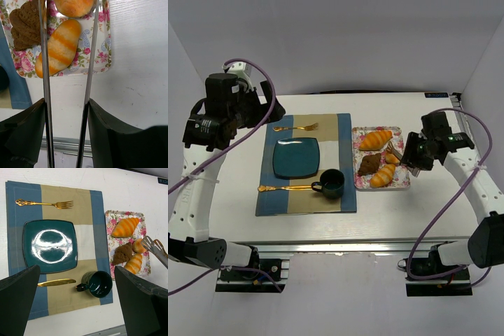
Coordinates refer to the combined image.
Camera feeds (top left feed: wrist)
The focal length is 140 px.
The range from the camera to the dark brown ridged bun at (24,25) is 22.3 centimetres.
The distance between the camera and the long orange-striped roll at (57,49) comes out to 24.0 centimetres.
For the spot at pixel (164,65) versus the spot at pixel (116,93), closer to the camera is the spot at pixel (164,65).
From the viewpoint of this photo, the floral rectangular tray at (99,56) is 26.9 centimetres away.
